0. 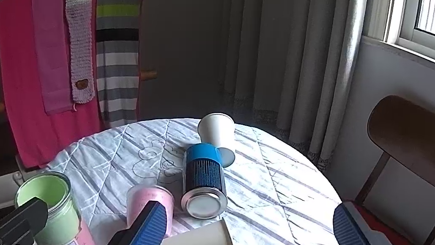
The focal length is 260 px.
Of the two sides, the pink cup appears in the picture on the left.
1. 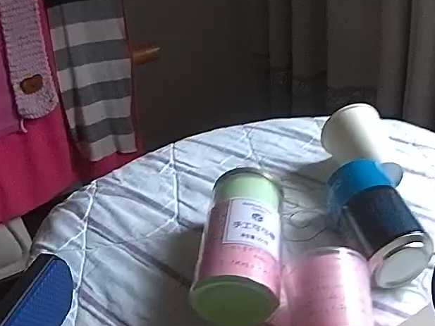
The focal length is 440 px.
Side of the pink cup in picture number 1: right.
